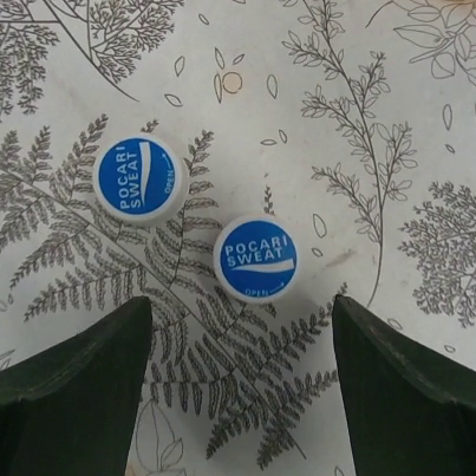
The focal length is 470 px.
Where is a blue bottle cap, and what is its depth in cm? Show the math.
Pixel: (254, 248)
Edges: (256, 215), (256, 302)
Size in pixels = 302 - 215 = 87 px
Real size ≈ 2.8 cm
Depth = focal length × real size / size in pixels = 470 × 2.8 / 87 = 15.1 cm
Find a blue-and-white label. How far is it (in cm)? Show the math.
Pixel: (136, 170)
Edges: (110, 203), (164, 149)
Size in pixels = √((164 - 110)² + (203 - 149)²) = 76 px
Real size ≈ 2.4 cm
Depth = focal length × real size / size in pixels = 470 × 2.4 / 76 = 14.8 cm
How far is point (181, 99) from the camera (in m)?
0.16
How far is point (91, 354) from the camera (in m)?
0.10
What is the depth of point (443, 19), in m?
0.16
